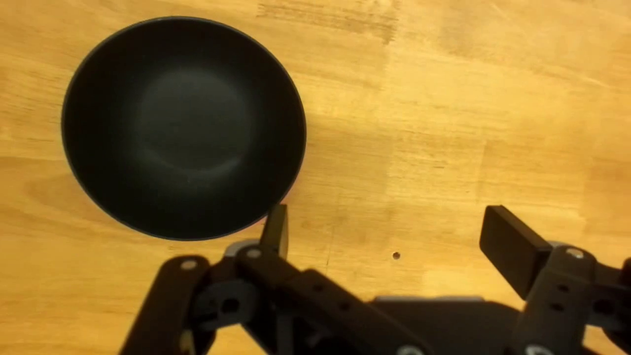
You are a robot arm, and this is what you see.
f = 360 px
quick check: the surface at (470, 182) or the surface at (292, 280) closer to cam?
Answer: The surface at (292, 280)
I'm trying to tell which is farther from the camera, the surface at (225, 322) or the black bowl @ (192, 123).
Answer: The black bowl @ (192, 123)
depth of the surface at (368, 225)
No need to be exact.
Answer: Roughly 404 mm
Not the pixel distance, the real one: how far is the black bowl @ (192, 123) from the surface at (368, 225)? No need to be exact.
Answer: Roughly 213 mm
Where along the depth axis is the surface at (297, 264), counting from the camera? No need to be exact.
Answer: Roughly 400 mm
For this image, determine the depth of the surface at (375, 130). No need to be exact.
Answer: Roughly 379 mm
